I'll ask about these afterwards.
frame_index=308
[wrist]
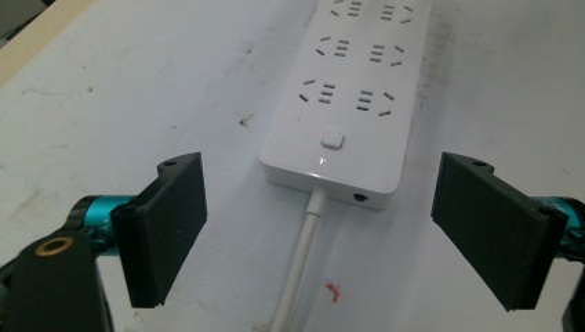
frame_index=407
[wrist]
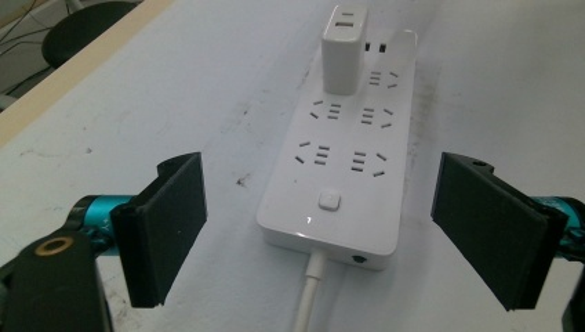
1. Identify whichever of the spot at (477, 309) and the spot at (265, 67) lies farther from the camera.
the spot at (265, 67)
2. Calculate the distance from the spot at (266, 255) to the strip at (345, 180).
7.3 cm
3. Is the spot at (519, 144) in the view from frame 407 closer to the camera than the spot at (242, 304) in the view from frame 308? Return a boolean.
false
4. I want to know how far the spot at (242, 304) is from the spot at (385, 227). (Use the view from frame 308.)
9.8 cm
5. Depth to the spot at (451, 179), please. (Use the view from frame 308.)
9.9 cm
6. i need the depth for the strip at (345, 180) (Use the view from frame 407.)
19.5 cm
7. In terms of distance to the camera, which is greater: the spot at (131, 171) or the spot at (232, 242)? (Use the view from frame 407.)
the spot at (131, 171)
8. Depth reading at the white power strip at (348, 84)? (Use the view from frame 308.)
20.3 cm
